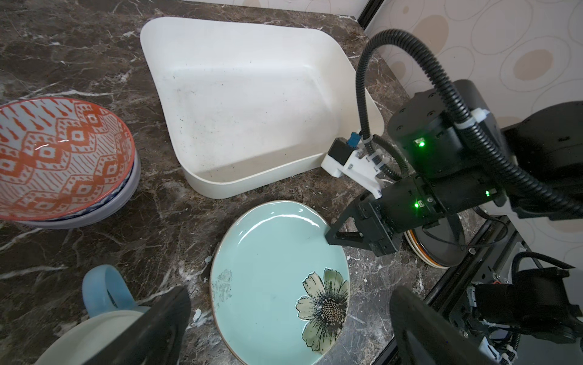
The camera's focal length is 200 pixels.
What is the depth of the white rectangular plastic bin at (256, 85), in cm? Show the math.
Actual size ~ 37.1 cm
Opposite edges: (164, 116), (348, 59)
Size in pixels = sqrt((348 - 164)**2 + (116 - 59)**2) = 193 px
Depth = focal length * actual size / size in pixels = 200 * 37.1 / 193 = 38.4 cm
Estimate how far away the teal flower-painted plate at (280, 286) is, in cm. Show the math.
Actual size ~ 20.0 cm
Opposite edges: (210, 282), (349, 282)
Size in pixels = 349 - 210 = 139 px
Depth = focal length * actual size / size in pixels = 200 * 20.0 / 139 = 28.8 cm
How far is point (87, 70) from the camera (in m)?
0.300
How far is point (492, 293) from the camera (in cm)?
36.7
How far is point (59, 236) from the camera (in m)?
0.224
